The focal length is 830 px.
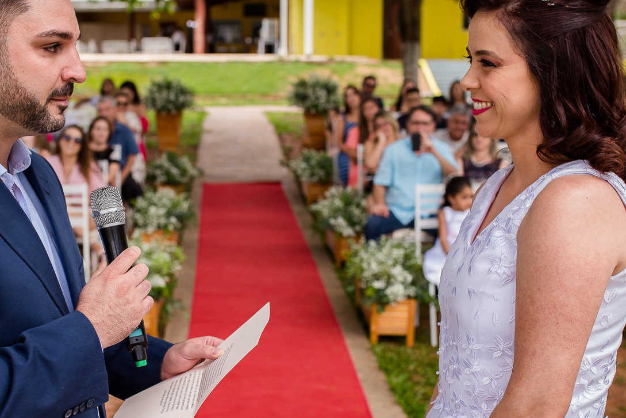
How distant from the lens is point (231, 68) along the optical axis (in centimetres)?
2659

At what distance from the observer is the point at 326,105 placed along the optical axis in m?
15.2

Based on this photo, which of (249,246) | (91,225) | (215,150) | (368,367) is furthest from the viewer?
(215,150)

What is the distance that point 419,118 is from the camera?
8.14 metres

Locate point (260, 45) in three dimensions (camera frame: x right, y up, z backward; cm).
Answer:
(-204, 625, -3204)

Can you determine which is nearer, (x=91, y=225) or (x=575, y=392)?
(x=575, y=392)

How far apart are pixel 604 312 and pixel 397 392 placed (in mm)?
4055

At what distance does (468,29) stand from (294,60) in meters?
26.0

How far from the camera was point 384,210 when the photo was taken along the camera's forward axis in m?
8.04

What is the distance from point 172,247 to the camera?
7.35m

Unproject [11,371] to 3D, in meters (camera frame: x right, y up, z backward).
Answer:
(-0.53, -0.29, -1.42)

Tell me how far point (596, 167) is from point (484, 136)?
0.80ft

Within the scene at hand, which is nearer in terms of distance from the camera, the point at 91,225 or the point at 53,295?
the point at 53,295

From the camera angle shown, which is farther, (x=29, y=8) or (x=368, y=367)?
(x=368, y=367)

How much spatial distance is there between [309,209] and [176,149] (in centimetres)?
540

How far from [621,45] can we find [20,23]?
3.99 feet

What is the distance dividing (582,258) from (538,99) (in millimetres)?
366

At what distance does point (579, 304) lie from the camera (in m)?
1.58

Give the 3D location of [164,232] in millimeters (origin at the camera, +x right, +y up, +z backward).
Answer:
(-1522, -243, -8408)

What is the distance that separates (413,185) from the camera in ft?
26.5

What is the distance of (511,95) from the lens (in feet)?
5.80

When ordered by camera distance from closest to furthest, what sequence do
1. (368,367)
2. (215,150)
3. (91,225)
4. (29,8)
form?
(29,8), (368,367), (91,225), (215,150)

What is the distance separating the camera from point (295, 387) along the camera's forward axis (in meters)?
5.79
